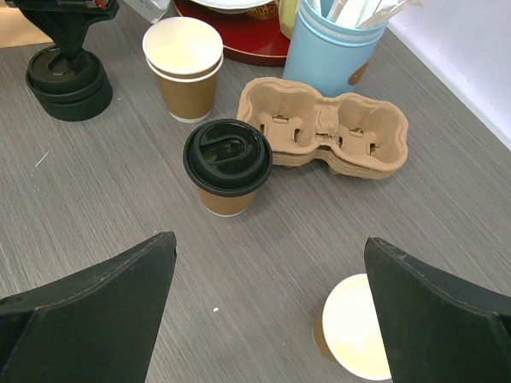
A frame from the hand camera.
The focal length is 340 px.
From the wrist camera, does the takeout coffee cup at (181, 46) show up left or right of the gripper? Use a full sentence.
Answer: The takeout coffee cup at (181, 46) lies to the gripper's left.
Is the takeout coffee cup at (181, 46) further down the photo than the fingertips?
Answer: No.
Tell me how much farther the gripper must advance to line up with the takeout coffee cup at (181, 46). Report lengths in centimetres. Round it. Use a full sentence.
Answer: Moving straight along its axis, the tool tip reaches the level of the takeout coffee cup at (181, 46) after 29 centimetres.
